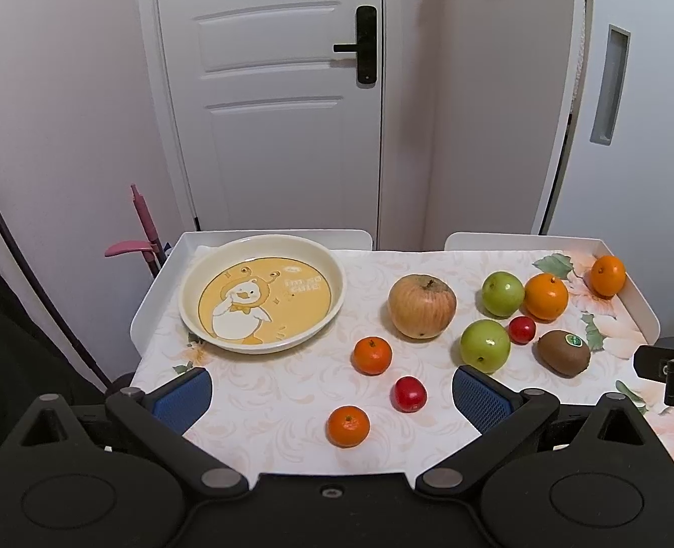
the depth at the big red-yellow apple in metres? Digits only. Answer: 0.368
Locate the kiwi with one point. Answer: x=563, y=353
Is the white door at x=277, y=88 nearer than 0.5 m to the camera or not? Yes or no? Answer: no
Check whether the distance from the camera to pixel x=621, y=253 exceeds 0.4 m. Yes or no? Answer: yes
